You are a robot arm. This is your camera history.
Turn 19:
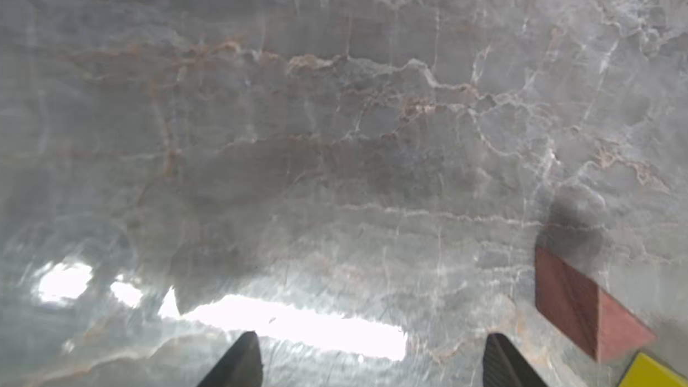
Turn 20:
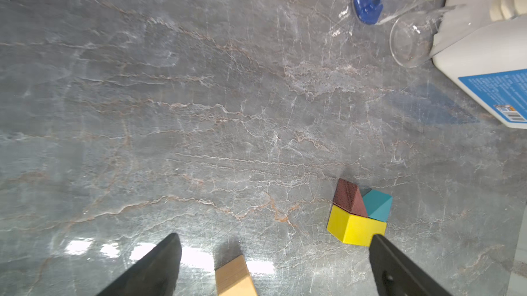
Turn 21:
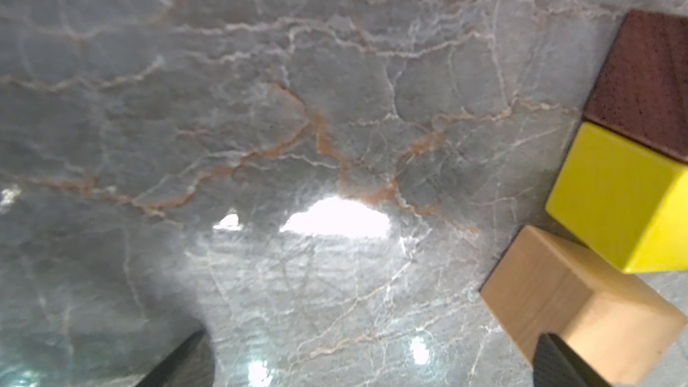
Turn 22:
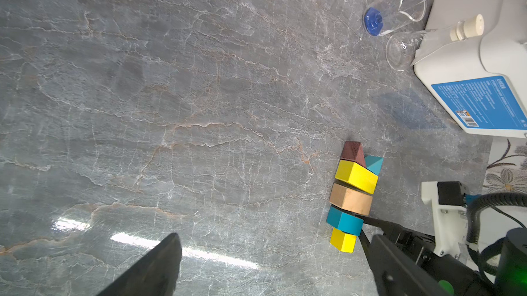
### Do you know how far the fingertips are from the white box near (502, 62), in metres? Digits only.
0.419

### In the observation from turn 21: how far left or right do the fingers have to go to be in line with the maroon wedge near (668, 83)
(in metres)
right 0.071

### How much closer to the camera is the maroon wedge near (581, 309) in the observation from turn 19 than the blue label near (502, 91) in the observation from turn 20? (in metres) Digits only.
0.149

